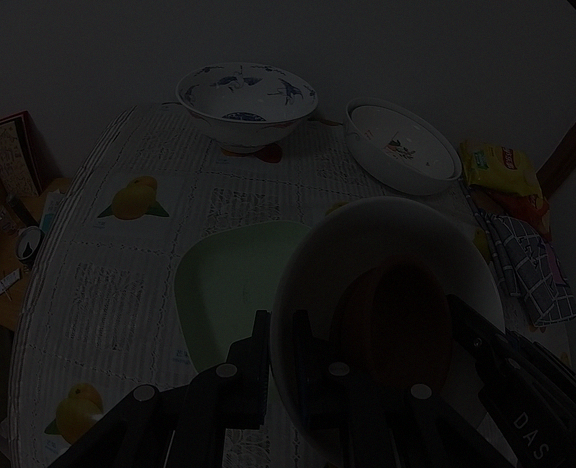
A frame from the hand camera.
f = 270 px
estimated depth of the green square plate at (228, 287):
0.22 meters.
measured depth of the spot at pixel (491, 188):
0.40 meters.
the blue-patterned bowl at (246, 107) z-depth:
0.37 meters.
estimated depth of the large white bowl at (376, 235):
0.13 meters.
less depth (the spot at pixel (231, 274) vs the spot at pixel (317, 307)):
The spot at pixel (317, 307).
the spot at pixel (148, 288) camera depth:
0.22 meters.
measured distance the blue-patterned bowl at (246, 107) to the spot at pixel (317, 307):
0.35 meters.
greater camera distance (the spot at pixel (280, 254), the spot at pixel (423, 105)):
The spot at pixel (423, 105).
